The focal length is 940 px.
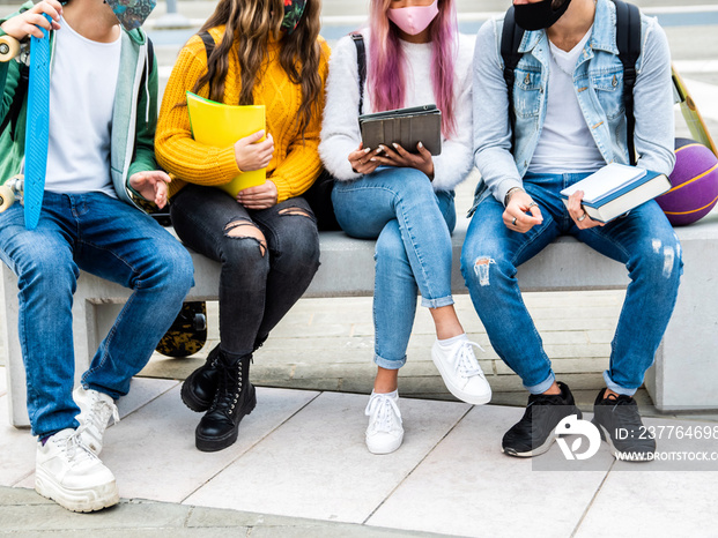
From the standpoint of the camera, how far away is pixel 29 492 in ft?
9.19

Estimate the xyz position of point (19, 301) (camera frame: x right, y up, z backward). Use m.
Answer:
(-1.04, -0.10, -2.87)

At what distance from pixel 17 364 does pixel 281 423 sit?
92 centimetres

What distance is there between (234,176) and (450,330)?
850mm

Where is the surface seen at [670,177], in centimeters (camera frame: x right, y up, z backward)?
(105, 31, -318)

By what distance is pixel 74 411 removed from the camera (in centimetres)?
274

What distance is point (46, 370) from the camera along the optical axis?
2657mm

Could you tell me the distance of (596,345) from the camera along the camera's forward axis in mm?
3985

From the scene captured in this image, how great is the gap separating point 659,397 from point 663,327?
1.69ft

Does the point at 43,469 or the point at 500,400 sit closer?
the point at 43,469

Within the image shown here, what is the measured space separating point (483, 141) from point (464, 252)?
0.47 meters

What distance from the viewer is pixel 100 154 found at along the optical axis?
10.2 ft

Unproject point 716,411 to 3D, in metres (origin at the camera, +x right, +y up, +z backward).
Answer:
(1.23, -0.49, -3.26)

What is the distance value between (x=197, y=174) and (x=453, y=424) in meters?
1.21

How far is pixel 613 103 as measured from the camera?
3.11 meters

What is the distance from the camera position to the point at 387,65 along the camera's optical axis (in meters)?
3.19

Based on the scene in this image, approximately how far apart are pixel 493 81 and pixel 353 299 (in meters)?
1.89

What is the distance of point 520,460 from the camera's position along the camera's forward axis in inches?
115

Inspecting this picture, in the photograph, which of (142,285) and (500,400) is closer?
(142,285)

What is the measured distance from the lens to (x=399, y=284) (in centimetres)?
297
